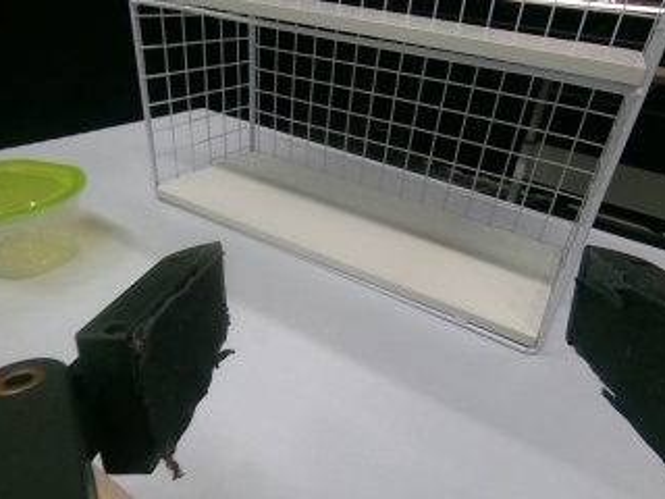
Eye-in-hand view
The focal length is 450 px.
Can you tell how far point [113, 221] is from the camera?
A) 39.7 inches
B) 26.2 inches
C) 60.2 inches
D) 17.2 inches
D)
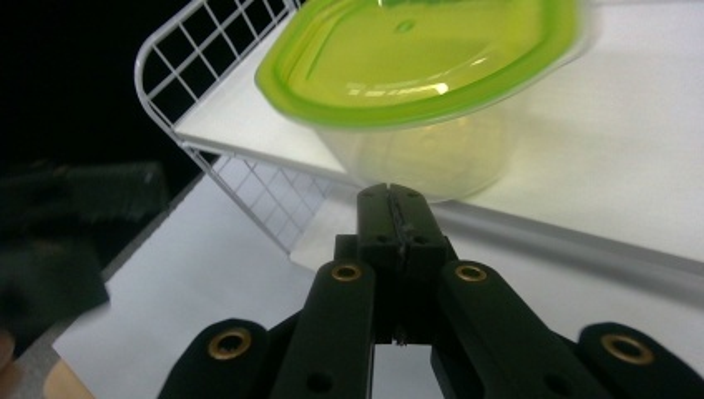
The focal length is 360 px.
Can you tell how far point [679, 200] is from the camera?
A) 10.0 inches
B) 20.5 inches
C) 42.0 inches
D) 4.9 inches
D)
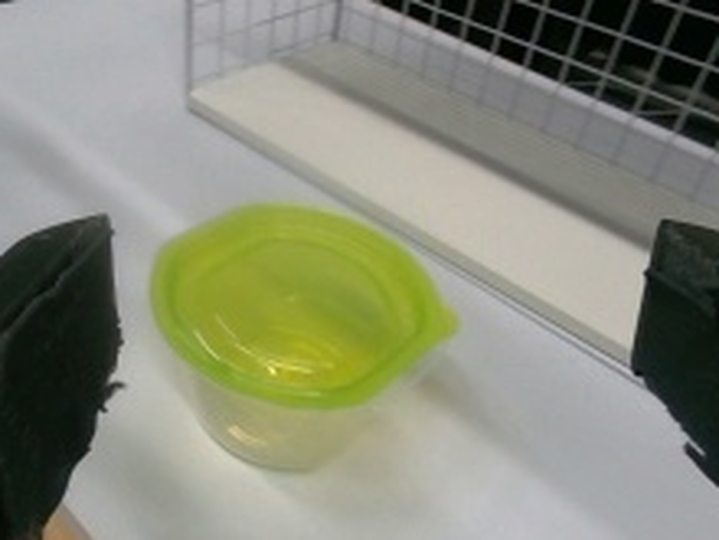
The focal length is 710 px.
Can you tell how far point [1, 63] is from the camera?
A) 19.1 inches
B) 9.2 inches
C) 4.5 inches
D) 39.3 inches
A)
